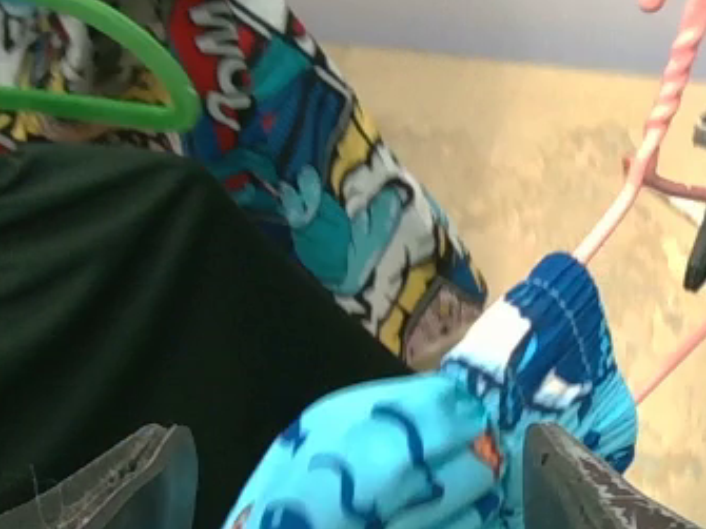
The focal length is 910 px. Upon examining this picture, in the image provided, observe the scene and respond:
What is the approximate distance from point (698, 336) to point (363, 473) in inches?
20.53

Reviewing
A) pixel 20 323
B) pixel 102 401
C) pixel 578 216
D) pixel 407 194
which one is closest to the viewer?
pixel 20 323

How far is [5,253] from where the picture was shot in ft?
0.974

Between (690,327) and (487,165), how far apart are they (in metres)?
0.246

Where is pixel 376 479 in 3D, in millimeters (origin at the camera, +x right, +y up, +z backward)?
(4, -35, -148)

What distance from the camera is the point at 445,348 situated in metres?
0.658

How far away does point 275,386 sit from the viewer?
392 mm

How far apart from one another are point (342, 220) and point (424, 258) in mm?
86

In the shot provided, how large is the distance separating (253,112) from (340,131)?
0.163ft

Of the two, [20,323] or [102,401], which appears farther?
[102,401]

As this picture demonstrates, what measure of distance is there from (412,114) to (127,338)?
0.594 metres

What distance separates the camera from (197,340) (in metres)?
0.351

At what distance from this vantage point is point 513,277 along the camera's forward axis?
726 mm

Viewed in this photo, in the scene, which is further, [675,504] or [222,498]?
[675,504]

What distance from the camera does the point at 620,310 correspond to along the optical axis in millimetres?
683

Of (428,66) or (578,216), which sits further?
(428,66)

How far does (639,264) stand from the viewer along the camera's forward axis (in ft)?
2.319

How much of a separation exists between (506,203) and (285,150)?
332 mm

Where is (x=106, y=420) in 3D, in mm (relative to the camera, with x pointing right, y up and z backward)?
(-99, -63, -369)

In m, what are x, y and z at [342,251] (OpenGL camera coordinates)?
(-0.006, 0.007, -0.549)

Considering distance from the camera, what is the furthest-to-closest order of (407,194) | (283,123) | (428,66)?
(428,66) → (407,194) → (283,123)

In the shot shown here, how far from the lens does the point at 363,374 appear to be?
0.435m

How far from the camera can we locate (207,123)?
53.0cm
